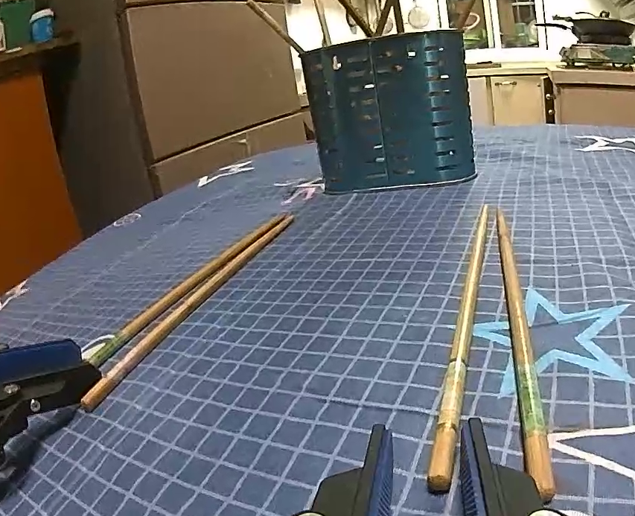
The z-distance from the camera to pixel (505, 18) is 2.94 m.
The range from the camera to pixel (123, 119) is 0.91 m.
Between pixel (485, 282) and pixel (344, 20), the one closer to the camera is pixel (485, 282).
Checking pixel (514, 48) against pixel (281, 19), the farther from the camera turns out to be pixel (514, 48).
